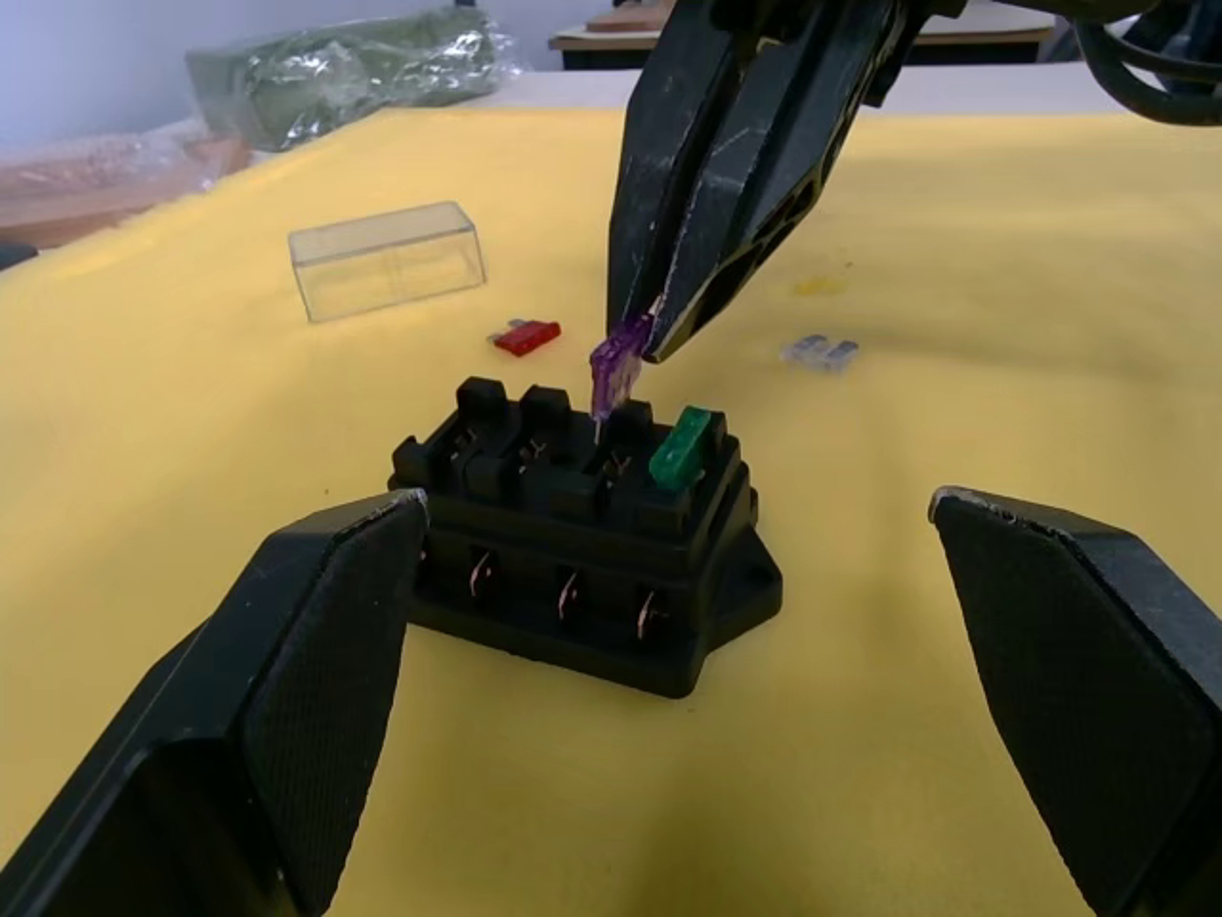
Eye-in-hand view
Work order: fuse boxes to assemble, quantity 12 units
- Which object has the greater depth, the fuse box at (583, 537) or the red fuse at (526, 339)?
- Measured from the camera, the farther of the fuse box at (583, 537) and the red fuse at (526, 339) is the red fuse.
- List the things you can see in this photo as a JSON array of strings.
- ["black fuse box", "green fuse", "purple fuse", "red fuse", "clear fuse", "clear plastic cover", "black gripper fingers", "yellow table surface", "green package in clear plastic"]
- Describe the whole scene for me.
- A black gripper holds a purple fuse over a black fuse box on a yellow surface, and a green fuse is already seated in the box. A red fuse, a clear fuse and a clear plastic cover lie nearby, with a plastic-wrapped green package in the background. Two more black gripper fingers frame the view at the left and right.
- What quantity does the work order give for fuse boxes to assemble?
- 12 units
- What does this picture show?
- It shows a robot gripper holding a purple fuse just above a black fuse box on a yellow surface.
